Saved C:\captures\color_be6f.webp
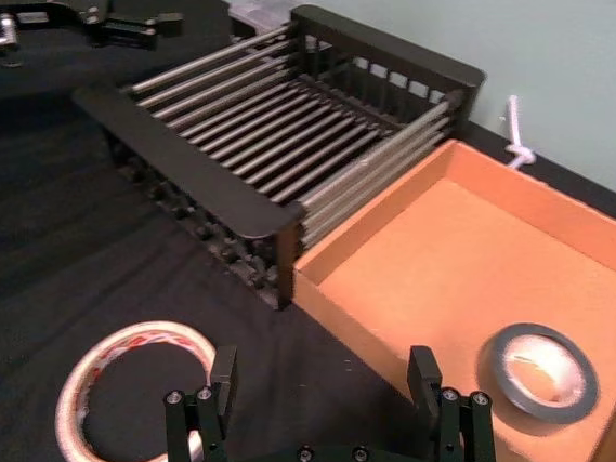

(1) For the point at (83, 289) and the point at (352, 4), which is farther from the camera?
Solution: point at (352, 4)
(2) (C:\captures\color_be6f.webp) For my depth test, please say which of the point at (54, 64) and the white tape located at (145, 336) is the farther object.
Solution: point at (54, 64)
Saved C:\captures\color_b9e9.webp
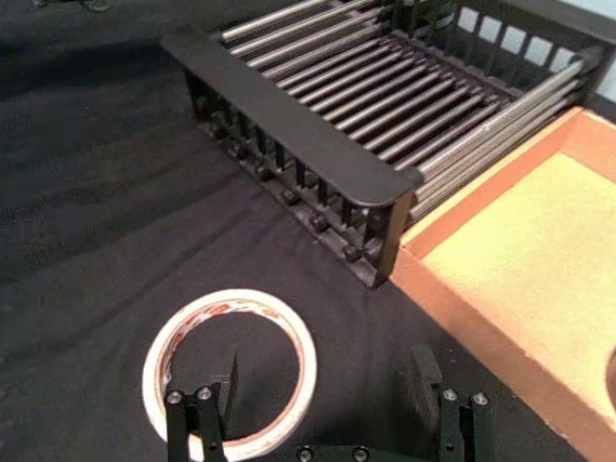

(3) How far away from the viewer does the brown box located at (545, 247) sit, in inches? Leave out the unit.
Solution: 11.2
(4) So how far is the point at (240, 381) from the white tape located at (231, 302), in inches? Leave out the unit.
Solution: 1.8
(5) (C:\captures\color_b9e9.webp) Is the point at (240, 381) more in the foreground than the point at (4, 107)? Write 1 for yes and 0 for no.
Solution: 1
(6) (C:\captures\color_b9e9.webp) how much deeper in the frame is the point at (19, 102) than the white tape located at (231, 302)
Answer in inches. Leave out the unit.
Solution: 5.9
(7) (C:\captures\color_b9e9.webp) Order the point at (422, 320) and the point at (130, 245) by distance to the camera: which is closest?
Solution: point at (422, 320)
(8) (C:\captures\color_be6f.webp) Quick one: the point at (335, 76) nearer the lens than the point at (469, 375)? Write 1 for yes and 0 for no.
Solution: 0
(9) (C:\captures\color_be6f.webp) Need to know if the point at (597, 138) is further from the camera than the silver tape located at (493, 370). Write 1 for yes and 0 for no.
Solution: 1
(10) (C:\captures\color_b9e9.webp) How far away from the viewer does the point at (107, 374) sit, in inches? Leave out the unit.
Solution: 9.3
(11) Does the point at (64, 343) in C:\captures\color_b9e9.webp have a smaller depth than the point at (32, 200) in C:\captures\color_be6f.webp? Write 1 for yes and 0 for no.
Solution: 1
